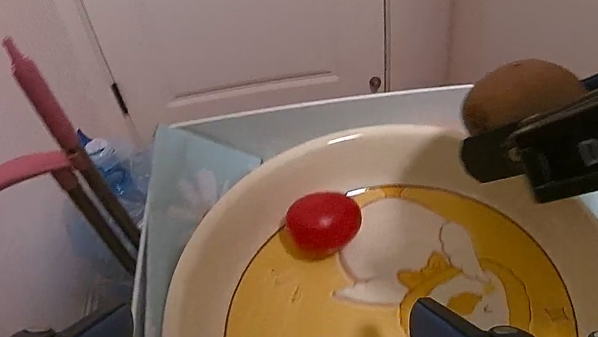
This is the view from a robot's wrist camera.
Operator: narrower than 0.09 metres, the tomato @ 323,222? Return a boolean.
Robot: true
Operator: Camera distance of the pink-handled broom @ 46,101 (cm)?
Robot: It's roughly 34.1 centimetres from the lens.
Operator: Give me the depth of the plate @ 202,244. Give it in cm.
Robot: Maybe 20.6 centimetres.
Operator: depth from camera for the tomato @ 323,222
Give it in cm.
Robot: Maybe 21.1 centimetres.
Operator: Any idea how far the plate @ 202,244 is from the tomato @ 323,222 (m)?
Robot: Looks like 0.056 metres.
